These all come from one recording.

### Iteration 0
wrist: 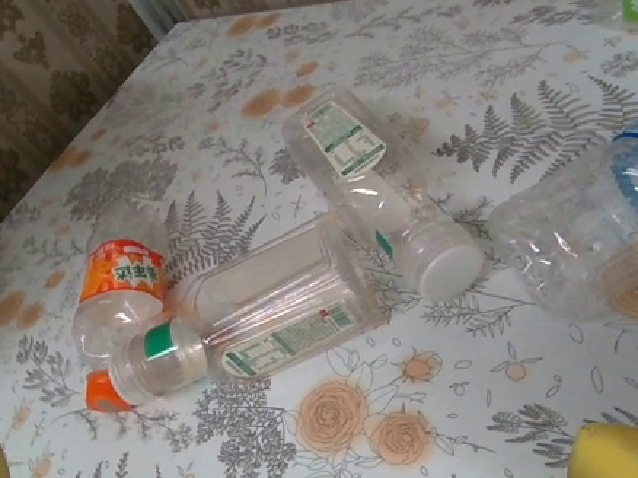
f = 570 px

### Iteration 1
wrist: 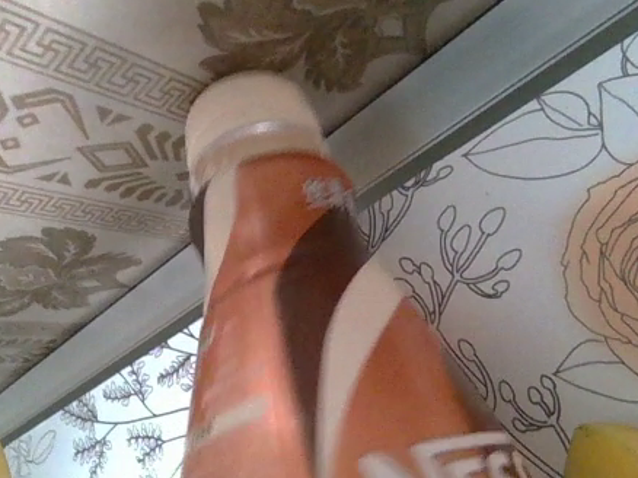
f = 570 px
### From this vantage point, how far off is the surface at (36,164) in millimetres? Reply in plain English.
The distance between the lens and the surface at (36,164) is 139mm.

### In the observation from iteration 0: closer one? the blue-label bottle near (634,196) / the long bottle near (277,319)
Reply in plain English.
Checking the blue-label bottle near (634,196) against the long bottle near (277,319), the one with less depth is the blue-label bottle.

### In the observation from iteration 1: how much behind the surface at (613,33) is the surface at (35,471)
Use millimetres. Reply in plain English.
Measured from the camera, the surface at (35,471) sits behind the surface at (613,33) by 106mm.

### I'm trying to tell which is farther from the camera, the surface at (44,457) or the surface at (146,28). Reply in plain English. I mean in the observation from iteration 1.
Of the pair the surface at (44,457) and the surface at (146,28), the one farther out is the surface at (44,457).

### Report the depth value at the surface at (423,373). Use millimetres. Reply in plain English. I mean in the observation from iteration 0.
The picture puts the surface at (423,373) at a depth of 302mm.

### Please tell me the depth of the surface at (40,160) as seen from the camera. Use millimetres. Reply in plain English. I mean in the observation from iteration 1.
The depth of the surface at (40,160) is 138mm.

